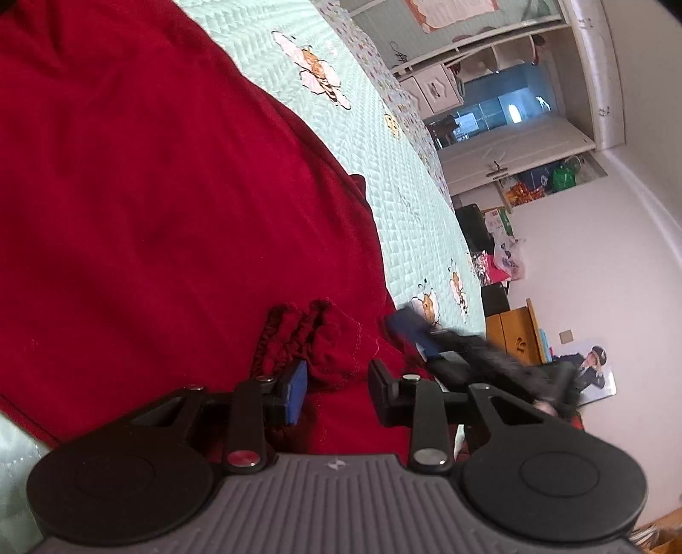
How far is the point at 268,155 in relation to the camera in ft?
0.639

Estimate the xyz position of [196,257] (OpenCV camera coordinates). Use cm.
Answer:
(-6.3, -1.4, 13.6)

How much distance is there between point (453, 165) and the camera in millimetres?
2664

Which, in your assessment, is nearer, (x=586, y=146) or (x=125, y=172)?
(x=125, y=172)

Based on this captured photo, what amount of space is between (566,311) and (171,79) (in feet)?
6.941

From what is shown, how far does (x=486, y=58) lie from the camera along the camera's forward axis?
180.2 cm

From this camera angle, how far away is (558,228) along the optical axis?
74.78 inches

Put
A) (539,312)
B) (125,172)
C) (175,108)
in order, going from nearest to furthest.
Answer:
(125,172)
(175,108)
(539,312)

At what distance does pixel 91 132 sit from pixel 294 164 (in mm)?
144

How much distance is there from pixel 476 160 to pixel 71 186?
303.2cm

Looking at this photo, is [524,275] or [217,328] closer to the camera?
[217,328]

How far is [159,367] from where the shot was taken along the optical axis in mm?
108

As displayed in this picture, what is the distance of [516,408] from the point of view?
0.076m

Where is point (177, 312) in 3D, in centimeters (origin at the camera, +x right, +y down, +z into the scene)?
(-6.6, 1.0, 12.2)

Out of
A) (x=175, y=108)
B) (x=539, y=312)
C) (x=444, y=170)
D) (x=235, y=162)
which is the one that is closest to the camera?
(x=175, y=108)

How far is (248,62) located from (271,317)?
0.238m

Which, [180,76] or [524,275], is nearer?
[180,76]

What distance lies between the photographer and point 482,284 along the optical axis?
1.627 meters

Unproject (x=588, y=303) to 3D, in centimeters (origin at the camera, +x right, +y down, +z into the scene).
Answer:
(157.4, 9.0, 151.7)

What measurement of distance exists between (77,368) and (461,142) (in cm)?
345.2

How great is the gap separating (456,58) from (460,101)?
35.0 cm

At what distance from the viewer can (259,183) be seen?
181 mm

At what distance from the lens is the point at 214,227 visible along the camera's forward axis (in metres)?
0.147
